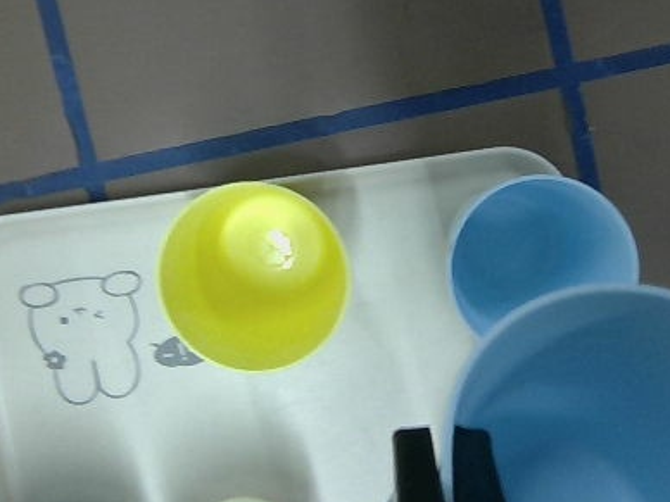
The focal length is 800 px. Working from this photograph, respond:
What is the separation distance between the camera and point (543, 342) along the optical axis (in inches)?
7.07

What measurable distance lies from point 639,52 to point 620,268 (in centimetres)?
12.3

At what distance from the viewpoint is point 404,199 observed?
0.39 m

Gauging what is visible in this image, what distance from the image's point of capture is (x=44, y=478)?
1.372ft

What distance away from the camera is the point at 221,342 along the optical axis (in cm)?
33.5

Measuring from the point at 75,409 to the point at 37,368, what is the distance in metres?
0.03

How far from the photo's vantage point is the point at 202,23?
38.6 cm

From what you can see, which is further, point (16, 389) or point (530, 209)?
point (16, 389)

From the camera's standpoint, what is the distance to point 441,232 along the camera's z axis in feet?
1.29

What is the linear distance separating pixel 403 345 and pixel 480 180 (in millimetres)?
91

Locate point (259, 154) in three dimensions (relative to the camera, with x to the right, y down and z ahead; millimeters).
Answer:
(-37, -48, 395)

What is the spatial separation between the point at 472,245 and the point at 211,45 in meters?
0.16

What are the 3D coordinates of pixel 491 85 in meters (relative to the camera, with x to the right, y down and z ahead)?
(0.077, -0.082, 0.388)

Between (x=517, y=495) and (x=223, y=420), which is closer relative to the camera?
(x=517, y=495)

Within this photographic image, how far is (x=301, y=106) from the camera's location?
15.40 inches

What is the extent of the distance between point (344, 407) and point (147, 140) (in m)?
0.17

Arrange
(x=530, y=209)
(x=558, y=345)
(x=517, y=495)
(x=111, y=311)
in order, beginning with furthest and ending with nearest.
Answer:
(x=111, y=311) → (x=530, y=209) → (x=517, y=495) → (x=558, y=345)

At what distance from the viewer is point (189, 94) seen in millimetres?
392

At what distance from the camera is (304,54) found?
38.8 centimetres

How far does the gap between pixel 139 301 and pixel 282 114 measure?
11.6 centimetres

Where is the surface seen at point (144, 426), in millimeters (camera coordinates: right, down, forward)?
(-95, 88, 414)

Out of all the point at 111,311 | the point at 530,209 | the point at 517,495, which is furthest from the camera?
the point at 111,311

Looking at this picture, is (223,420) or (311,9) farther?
(223,420)
